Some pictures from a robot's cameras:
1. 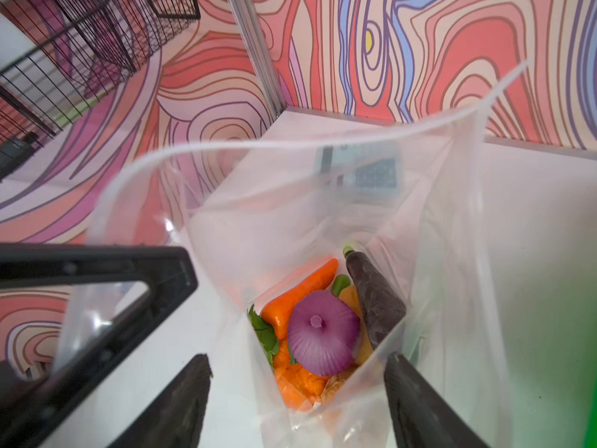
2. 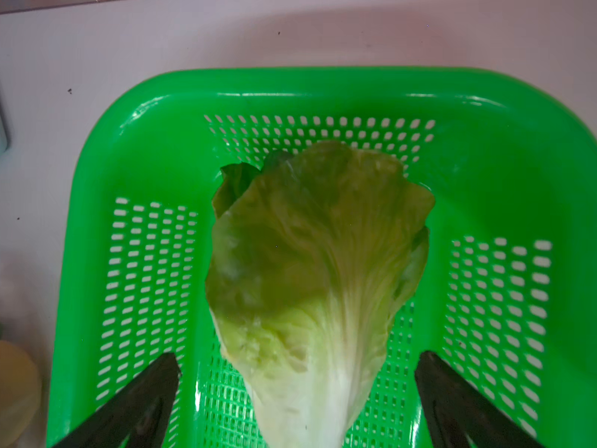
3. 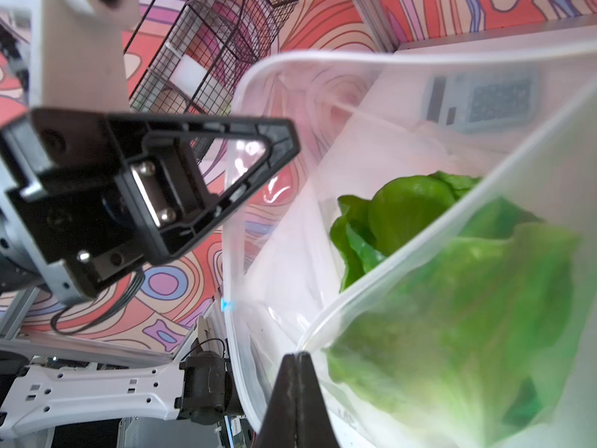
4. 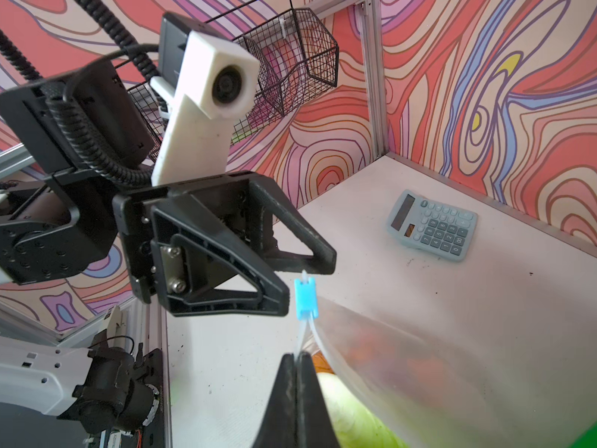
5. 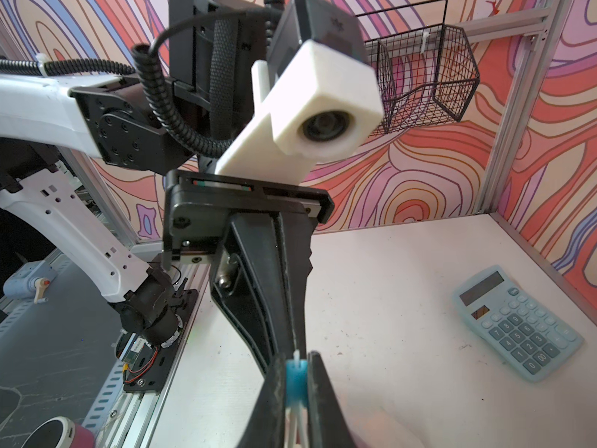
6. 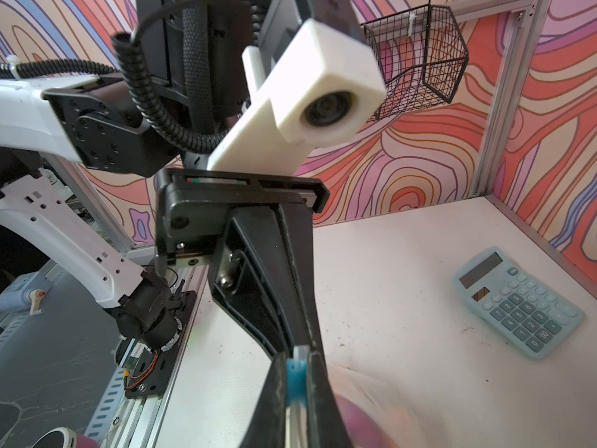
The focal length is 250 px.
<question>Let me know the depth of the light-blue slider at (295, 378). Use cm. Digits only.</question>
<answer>9</answer>
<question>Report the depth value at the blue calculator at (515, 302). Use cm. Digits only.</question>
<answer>40</answer>
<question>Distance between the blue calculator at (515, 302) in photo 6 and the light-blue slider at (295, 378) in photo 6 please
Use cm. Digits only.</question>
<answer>47</answer>
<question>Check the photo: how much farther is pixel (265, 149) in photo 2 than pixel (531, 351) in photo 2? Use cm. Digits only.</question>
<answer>6</answer>
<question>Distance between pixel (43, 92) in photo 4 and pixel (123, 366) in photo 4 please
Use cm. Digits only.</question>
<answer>39</answer>
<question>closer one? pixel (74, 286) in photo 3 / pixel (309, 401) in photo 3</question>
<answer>pixel (309, 401) in photo 3</answer>
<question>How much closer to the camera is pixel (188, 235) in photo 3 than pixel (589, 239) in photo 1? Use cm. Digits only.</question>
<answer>18</answer>
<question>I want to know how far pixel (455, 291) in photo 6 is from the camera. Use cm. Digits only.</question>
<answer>46</answer>
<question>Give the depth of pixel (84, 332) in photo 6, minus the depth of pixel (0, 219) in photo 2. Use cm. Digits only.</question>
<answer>27</answer>
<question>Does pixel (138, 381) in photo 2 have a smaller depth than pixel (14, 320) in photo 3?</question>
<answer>Yes</answer>
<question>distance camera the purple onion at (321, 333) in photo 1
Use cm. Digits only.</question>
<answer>23</answer>
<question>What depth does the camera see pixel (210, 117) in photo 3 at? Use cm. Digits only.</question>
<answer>11</answer>
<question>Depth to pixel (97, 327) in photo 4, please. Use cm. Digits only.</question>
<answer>62</answer>
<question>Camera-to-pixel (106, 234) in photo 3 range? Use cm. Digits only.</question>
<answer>12</answer>
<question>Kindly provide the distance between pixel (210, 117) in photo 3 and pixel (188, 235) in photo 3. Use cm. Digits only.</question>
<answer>5</answer>
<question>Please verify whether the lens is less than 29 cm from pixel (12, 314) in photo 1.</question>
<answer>No</answer>
